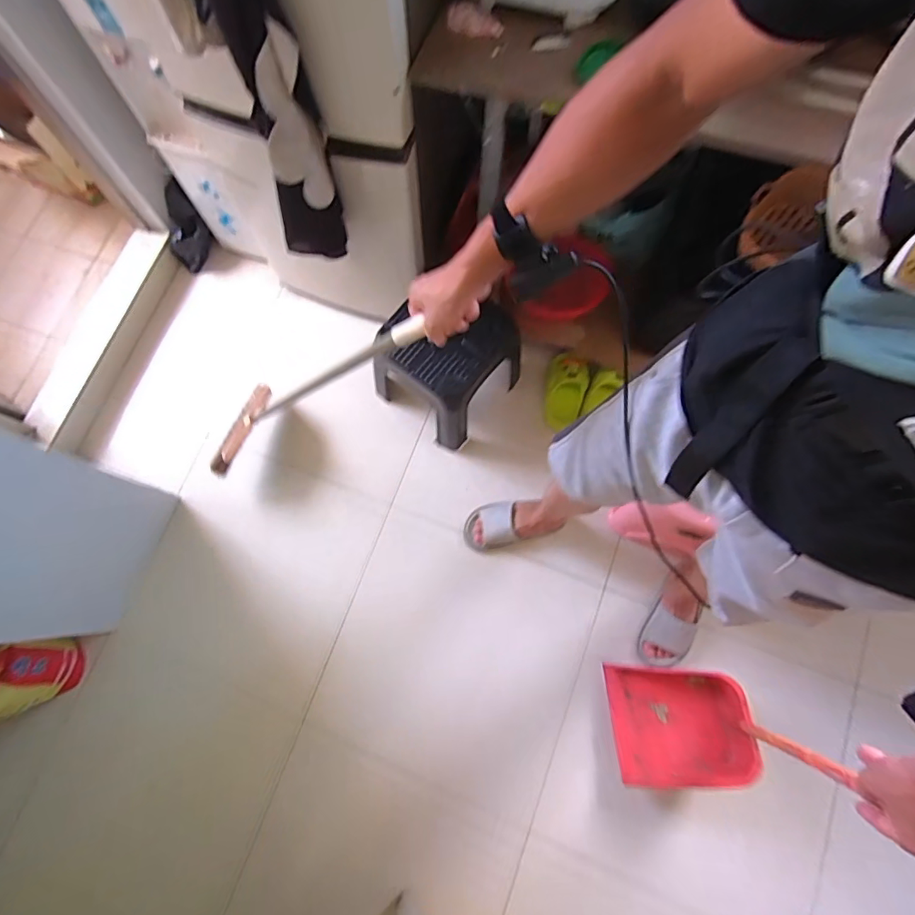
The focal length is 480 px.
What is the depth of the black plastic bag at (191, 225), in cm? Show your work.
Endpoints: (171, 176), (198, 273)
Physical size ≈ 30.9 cm
Size in pixels = √((198 - 171)² + (273 - 176)²) = 101 px
Depth = focal length · physical size / size in pixels = 480 · 30.9 / 101 = 146.9 cm
